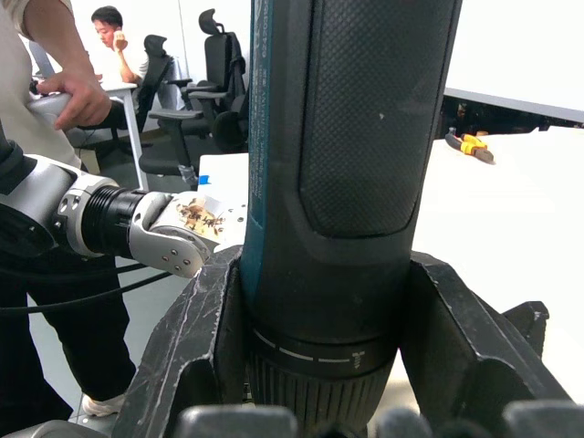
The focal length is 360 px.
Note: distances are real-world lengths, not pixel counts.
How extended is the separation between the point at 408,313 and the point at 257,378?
38mm

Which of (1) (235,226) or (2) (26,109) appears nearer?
(1) (235,226)

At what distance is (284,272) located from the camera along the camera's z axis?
6.9 centimetres

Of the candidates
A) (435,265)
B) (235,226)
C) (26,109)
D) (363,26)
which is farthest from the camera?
(26,109)

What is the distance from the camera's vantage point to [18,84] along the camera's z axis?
1.740 feet

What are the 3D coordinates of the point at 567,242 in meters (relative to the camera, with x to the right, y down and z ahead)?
(0.291, 0.027, 0.379)

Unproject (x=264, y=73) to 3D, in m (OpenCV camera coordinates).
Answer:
(-0.005, -0.025, 0.061)

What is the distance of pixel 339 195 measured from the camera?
6.2 centimetres

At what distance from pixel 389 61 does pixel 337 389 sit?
65mm

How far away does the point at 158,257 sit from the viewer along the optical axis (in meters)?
0.247

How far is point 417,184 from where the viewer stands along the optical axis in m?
0.066

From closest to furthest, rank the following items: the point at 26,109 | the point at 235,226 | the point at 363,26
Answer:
the point at 363,26 < the point at 235,226 < the point at 26,109

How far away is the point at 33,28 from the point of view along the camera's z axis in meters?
0.572

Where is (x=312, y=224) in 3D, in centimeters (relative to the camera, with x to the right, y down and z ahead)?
(0.3, 0.1, 6.4)

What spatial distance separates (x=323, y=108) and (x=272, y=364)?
2.16 inches

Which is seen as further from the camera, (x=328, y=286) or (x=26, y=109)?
(x=26, y=109)

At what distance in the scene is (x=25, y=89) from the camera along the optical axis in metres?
0.543

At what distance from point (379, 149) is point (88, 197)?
25.9 centimetres

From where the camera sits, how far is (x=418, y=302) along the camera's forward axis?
0.075 metres

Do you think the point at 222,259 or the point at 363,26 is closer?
the point at 363,26

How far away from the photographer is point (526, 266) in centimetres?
33.9

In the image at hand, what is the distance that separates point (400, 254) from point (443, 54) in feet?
0.121
